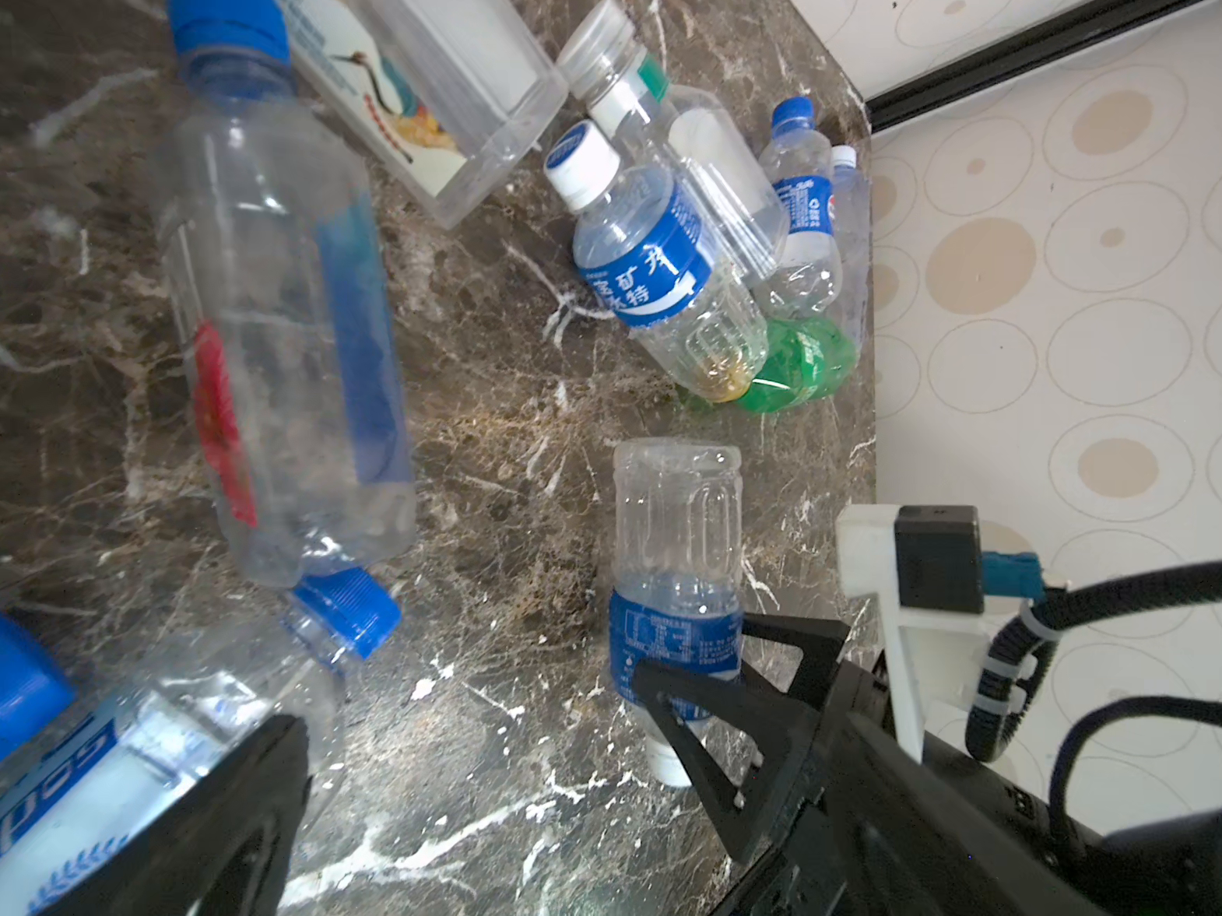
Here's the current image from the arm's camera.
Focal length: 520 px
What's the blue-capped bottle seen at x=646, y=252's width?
About 6.3 centimetres
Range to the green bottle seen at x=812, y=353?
About 36.4 centimetres
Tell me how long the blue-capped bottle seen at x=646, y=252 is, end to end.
About 16.6 centimetres
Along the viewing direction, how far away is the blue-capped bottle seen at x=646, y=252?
About 24.8 centimetres
